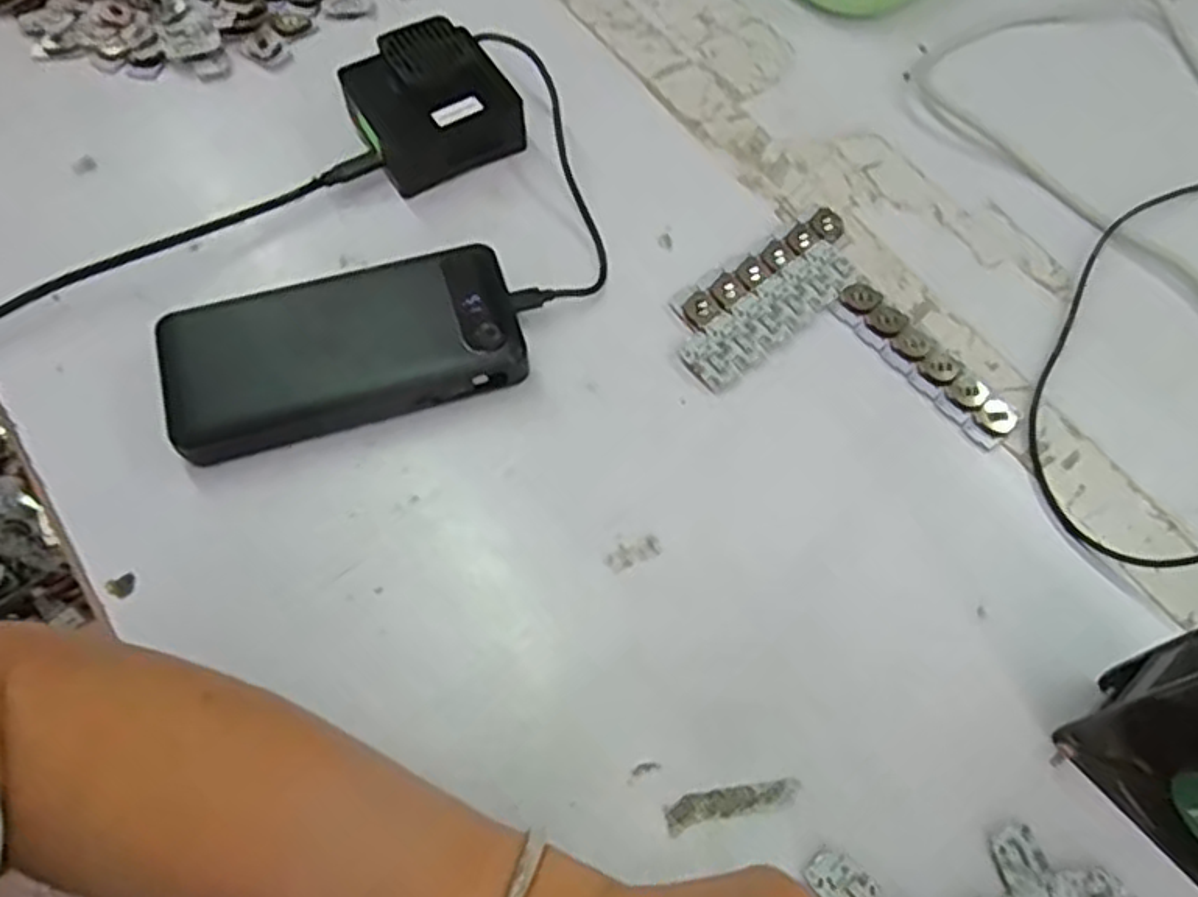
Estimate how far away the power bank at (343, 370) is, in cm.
40.5
